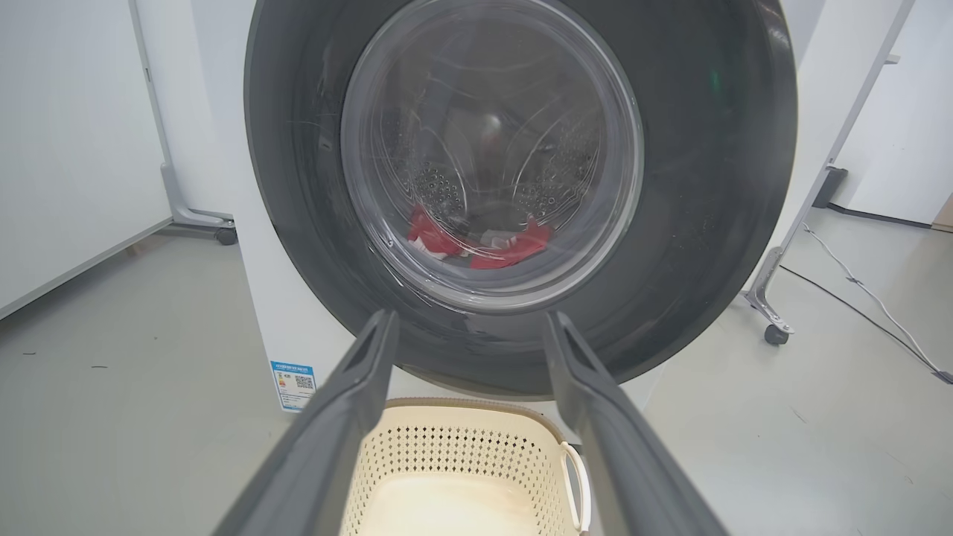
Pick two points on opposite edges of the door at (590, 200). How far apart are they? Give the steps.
True size ≈ 46.5 cm
Edge pixels: (261, 200), (784, 200)
Apparent size = 784 - 261 = 523 px
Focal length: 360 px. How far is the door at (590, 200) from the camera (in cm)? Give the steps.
Distance = focal length × true size / apparent size = 360 × 46.5 / 523 = 32.0 cm
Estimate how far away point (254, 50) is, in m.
0.299
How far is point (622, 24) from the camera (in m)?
0.310
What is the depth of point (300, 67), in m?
0.318
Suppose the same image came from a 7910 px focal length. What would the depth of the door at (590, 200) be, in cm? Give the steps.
Distance = focal length × true size / apparent size = 7910 × 46.5 / 523 = 703.3 cm
